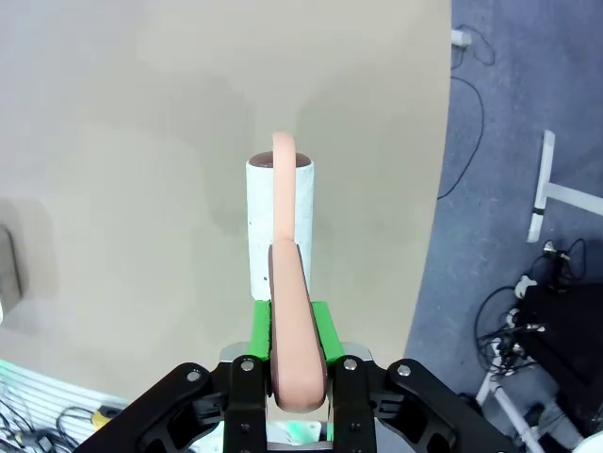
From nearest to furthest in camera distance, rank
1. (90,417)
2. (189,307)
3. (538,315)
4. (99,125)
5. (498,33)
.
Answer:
(99,125) → (189,307) → (90,417) → (498,33) → (538,315)

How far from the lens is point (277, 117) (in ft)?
1.03

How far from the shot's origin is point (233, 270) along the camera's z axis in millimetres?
353

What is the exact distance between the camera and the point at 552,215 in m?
1.27

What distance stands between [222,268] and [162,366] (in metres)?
0.16

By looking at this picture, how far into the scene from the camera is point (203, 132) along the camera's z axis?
31.4 centimetres

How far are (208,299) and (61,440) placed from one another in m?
0.74

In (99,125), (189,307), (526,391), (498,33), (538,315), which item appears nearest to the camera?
(99,125)

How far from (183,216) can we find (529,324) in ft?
5.01

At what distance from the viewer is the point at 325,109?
1.027 feet

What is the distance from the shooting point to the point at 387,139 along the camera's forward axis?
32.3cm

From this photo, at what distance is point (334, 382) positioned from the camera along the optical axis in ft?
0.32

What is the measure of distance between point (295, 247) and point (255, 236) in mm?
45

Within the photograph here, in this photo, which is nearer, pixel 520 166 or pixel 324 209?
pixel 324 209

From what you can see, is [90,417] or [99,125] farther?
[90,417]

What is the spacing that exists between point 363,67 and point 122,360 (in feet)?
1.45

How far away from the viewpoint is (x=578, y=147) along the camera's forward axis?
118.2 centimetres

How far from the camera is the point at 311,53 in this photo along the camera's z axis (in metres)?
0.30

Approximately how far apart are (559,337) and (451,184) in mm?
767

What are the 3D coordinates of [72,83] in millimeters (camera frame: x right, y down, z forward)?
(-253, -164, 290)

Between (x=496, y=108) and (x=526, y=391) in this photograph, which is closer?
(x=496, y=108)

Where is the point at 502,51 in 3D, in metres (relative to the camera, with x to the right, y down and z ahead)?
(0.806, -0.731, 1.073)

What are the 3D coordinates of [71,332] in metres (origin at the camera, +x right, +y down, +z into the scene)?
(-0.307, 0.131, 0.369)
